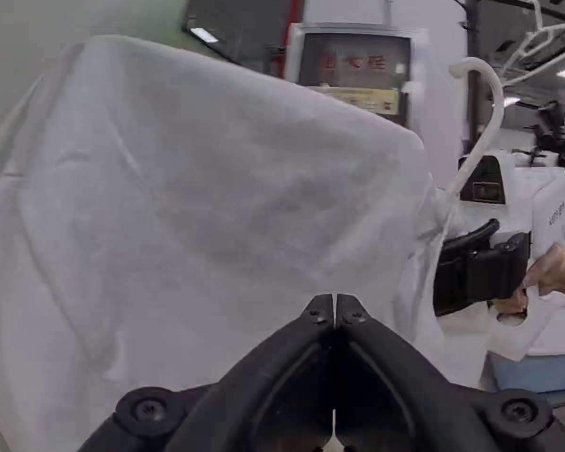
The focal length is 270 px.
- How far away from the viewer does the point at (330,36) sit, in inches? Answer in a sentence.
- The point at (330,36) has a depth from the camera of 42.3in.
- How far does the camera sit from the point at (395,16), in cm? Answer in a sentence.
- In camera coordinates, the point at (395,16) has a depth of 112.1cm.
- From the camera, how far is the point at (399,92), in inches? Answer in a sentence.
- The z-distance from the camera to the point at (399,92) is 41.0in.
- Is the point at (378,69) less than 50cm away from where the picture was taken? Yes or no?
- No.
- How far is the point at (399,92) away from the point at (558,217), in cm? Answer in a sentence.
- The Euclidean distance from the point at (399,92) to the point at (558,217) measures 112.9cm.
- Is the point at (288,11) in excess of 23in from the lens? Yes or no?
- Yes.
